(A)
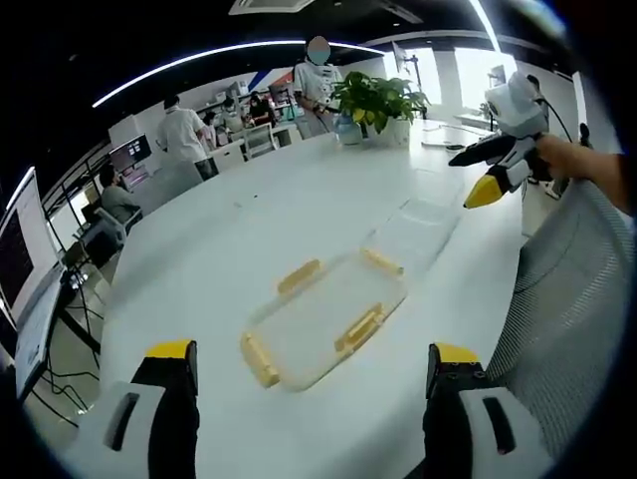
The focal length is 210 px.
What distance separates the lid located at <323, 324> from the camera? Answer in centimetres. 21 cm
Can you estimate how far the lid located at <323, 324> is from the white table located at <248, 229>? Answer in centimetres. 27 cm
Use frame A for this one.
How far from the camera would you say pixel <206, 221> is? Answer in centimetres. 50 cm
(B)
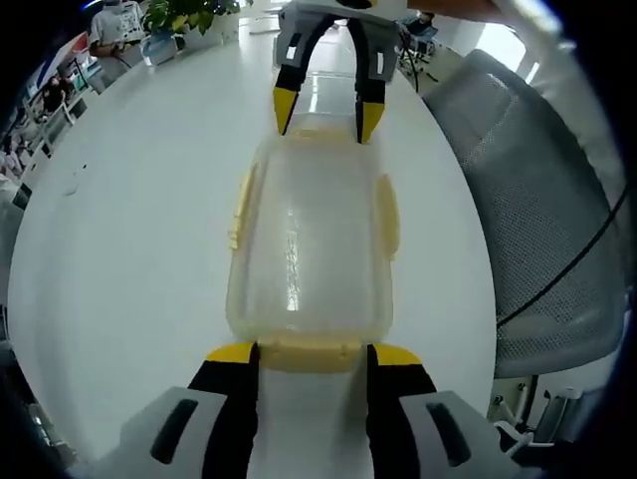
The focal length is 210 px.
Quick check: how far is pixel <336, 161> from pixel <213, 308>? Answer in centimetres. 16 cm
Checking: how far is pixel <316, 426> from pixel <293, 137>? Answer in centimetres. 25 cm
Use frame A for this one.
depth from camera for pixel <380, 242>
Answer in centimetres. 30 cm
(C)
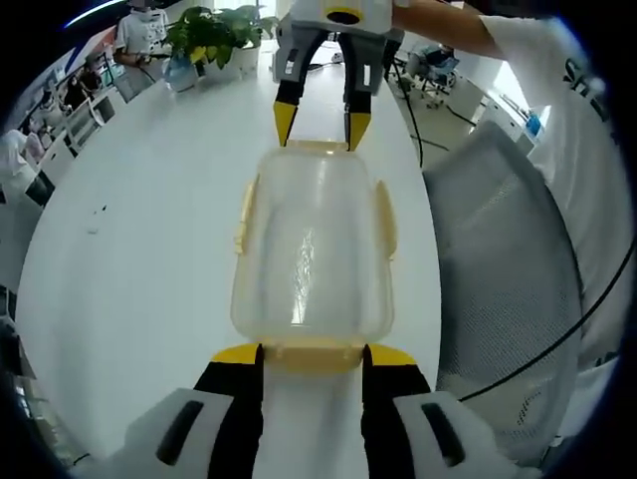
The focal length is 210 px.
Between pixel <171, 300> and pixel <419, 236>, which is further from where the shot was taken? pixel <419, 236>
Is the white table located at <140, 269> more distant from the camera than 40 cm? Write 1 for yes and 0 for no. 0
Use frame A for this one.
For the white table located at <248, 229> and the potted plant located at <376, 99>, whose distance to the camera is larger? the potted plant
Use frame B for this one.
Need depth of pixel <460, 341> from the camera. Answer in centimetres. 13 cm
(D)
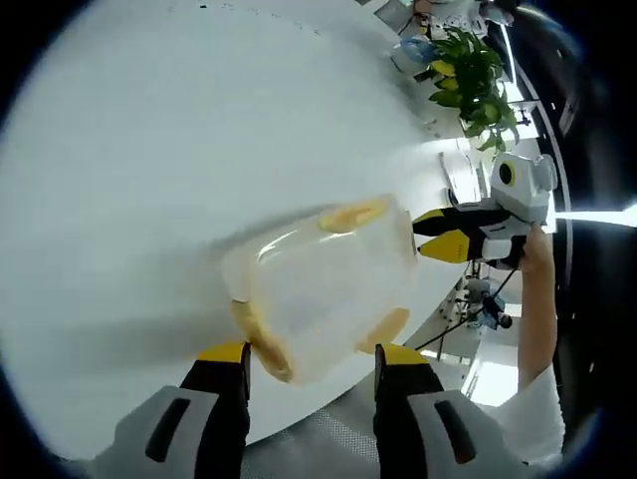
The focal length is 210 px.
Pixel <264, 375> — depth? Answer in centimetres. 18 cm
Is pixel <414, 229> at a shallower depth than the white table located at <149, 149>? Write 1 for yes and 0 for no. 0
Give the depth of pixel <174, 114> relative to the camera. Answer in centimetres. 12 cm
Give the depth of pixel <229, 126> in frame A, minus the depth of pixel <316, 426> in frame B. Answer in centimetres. 351 cm
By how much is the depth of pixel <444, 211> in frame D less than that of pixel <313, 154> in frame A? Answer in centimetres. 62 cm
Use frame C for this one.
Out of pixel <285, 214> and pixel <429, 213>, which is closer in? pixel <285, 214>
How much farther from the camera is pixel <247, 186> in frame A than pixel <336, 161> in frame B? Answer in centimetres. 46 cm
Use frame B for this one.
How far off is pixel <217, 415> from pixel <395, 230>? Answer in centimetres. 16 cm
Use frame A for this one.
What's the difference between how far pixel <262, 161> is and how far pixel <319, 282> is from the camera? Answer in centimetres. 67 cm
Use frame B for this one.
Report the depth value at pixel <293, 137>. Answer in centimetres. 19 cm
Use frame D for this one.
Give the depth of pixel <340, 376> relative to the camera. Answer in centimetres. 24 cm
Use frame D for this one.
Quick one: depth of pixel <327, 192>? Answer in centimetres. 23 cm
